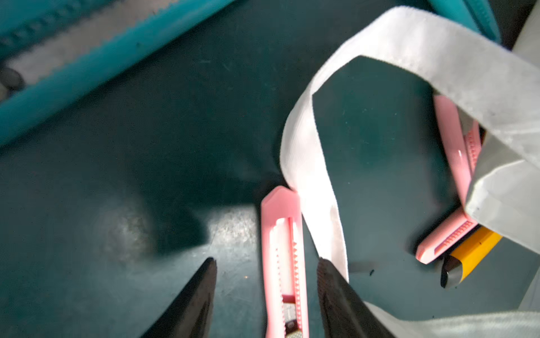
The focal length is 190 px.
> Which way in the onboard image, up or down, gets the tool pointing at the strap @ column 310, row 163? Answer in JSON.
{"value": "up"}
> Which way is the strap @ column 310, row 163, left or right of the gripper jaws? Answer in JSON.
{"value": "right"}
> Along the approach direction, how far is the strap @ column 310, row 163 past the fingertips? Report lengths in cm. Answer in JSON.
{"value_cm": 3.9}
